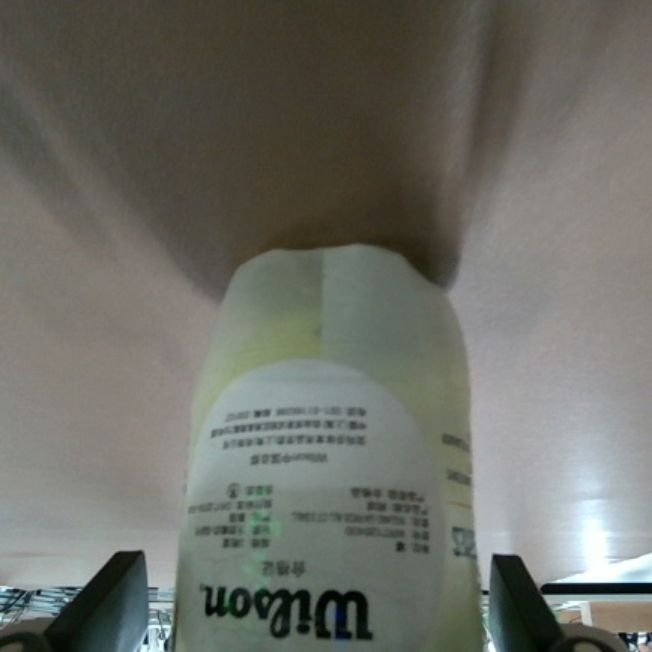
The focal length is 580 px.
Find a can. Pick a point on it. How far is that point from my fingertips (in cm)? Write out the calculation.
Where the fingertips would meet: at (318, 587), depth ≈ 16.4 cm
Can: at (328, 511), depth ≈ 11.5 cm
Forward = object depth - fingertip depth = 11.5 - 16.4 = -4.9 cm
Right of the fingertips ≈ 0.5 cm
Down from the fingertips ≈ -3.4 cm
Total distance = sqrt(forward^2 + right^2 + down^2) = sqrt((-4.9)^2 + 0.5^2 + (-3.4)^2) = 6.0 cm
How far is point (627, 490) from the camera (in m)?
0.406
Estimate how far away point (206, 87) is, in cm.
11.1
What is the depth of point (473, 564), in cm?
12.9
